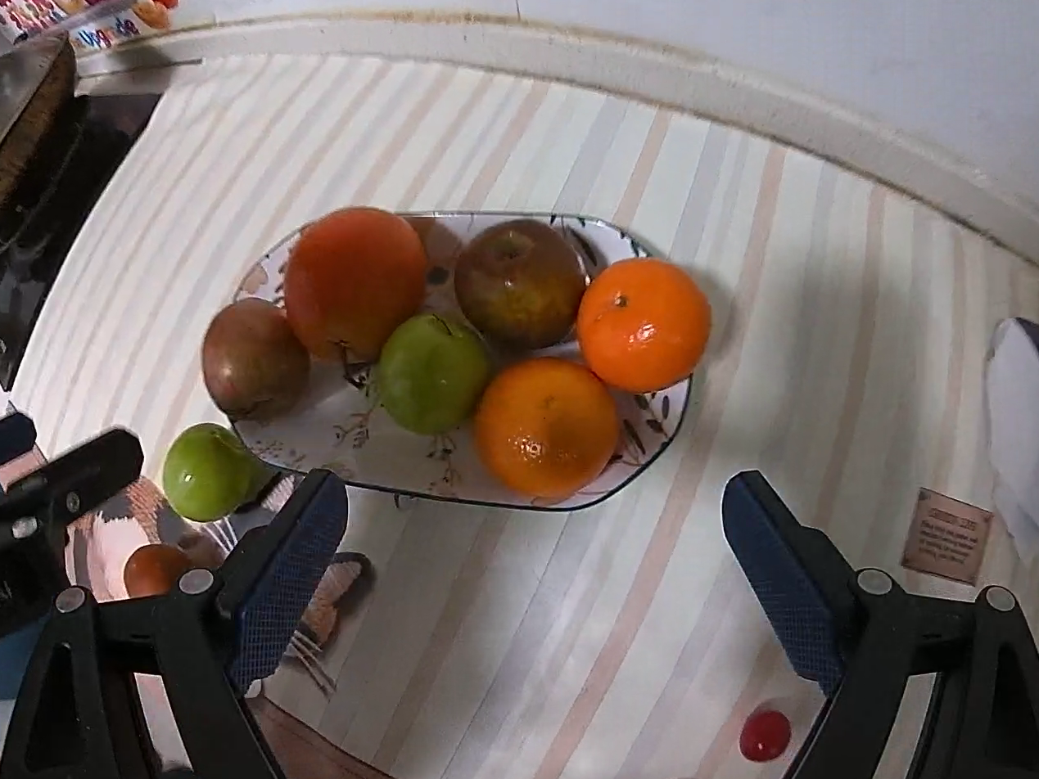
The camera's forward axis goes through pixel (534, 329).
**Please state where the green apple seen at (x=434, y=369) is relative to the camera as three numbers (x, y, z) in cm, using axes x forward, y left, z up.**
21.9, 4.3, -1.5

